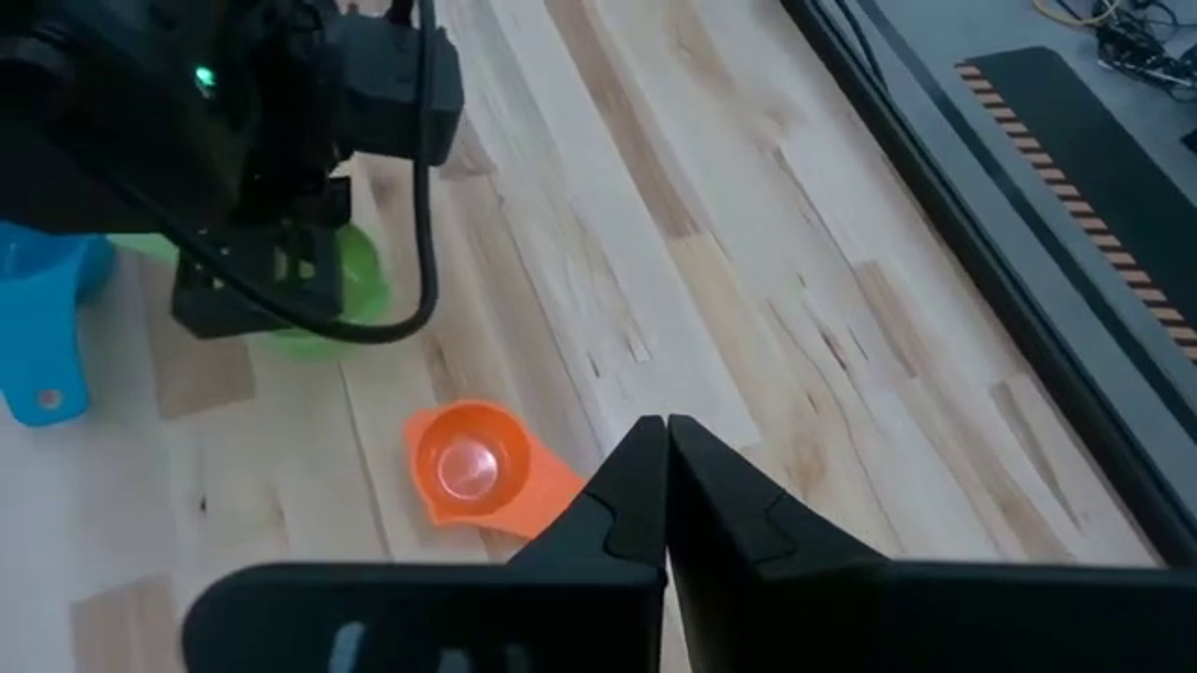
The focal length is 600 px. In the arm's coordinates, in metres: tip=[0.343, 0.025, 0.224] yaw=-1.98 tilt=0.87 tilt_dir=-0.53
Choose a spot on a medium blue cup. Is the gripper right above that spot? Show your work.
Medium blue cup: pixel (57, 268)
Going straight down, the gripper lands at: (561, 587)
Error right in the image ≈ -0.263 m
Error up in the image ≈ 0.136 m
Image right, in the arm's axes = (cos(yaw), sin(yaw)) = (cos(-1.98), sin(-1.98)) = (-0.398, -0.917)
Image up, in the arm's axes = (-sin(yaw), cos(yaw)) = (0.917, -0.398)
Move = error right × image right + error up × image up = -0.263 × (-0.398, -0.917) + 0.136 × (0.917, -0.398) = (0.229, 0.187) m
Goal = tip + move = (0.343, 0.025) + (0.229, 0.187) = (0.572, 0.212) m
Distance to move = √(0.229² + 0.187²) = 0.296 m
Lined up (within 0.02 m)? 0.296 ≥ 0.02, so no
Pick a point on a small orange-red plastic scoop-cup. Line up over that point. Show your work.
Small orange-red plastic scoop-cup: pixel (496, 483)
Going straight down, the gripper lands at: (561, 587)
Error right in the image ≈ -0.038 m
Error up in the image ≈ 0.049 m
Image right, in the arm's axes = (cos(yaw), sin(yaw)) = (cos(-1.98), sin(-1.98)) = (-0.398, -0.917)
Image up, in the arm's axes = (-sin(yaw), cos(yaw)) = (0.917, -0.398)
Move = error right × image right + error up × image up = -0.038 × (-0.398, -0.917) + 0.049 × (0.917, -0.398) = (0.060, 0.015) m
Goal = tip + move = (0.343, 0.025) + (0.060, 0.015) = (0.403, 0.040) m
Distance to move = √(0.060² + 0.015²) = 0.062 m
Lined up to begin with (within 0.02 m)? 0.062 ≥ 0.02, so no
